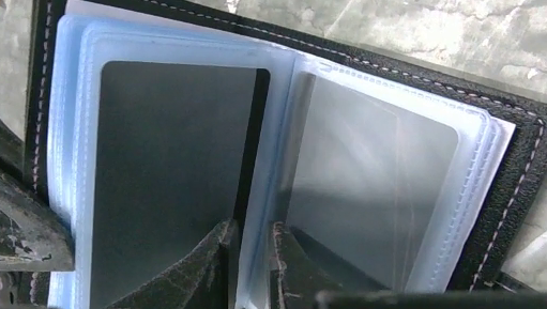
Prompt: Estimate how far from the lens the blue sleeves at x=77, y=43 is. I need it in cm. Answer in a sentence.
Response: The blue sleeves at x=77, y=43 is at a depth of 10.7 cm.

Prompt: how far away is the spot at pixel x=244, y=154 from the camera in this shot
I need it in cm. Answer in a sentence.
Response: The range from the camera to the spot at pixel x=244, y=154 is 15.2 cm.

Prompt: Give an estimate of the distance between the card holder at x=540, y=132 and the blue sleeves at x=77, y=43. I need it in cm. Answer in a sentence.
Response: A string stretched from the card holder at x=540, y=132 to the blue sleeves at x=77, y=43 would measure 10.5 cm.

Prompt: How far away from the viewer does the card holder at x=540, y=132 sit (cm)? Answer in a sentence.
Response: The camera sees the card holder at x=540, y=132 at a depth of 10.2 cm.

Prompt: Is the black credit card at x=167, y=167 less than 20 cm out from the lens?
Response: yep

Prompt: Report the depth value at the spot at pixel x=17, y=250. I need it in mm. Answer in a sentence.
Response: The distance from the camera to the spot at pixel x=17, y=250 is 126 mm.

